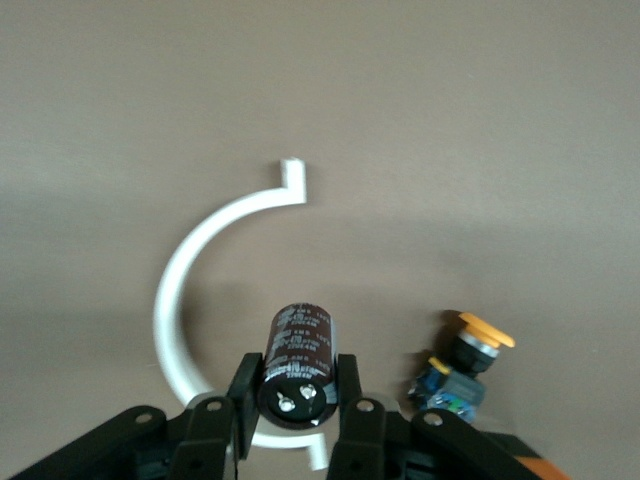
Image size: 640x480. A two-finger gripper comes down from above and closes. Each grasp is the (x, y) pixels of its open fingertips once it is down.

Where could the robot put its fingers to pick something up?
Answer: [[420, 347], [483, 379]]

